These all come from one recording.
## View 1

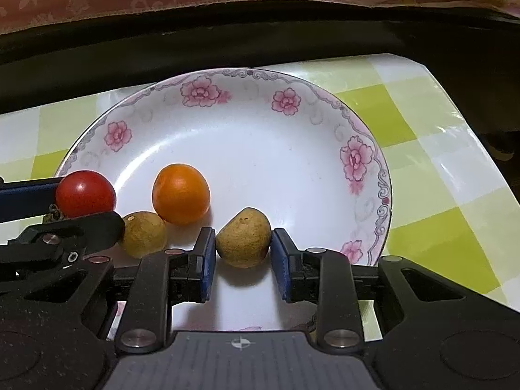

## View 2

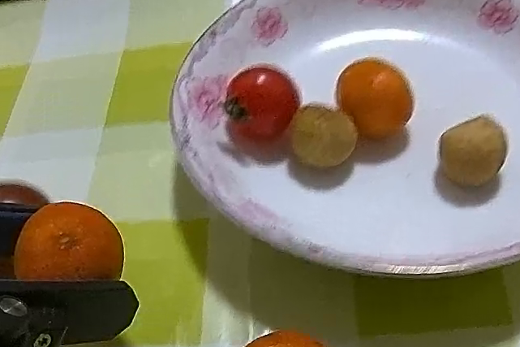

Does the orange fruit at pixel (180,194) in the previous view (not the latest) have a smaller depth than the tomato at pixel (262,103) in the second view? yes
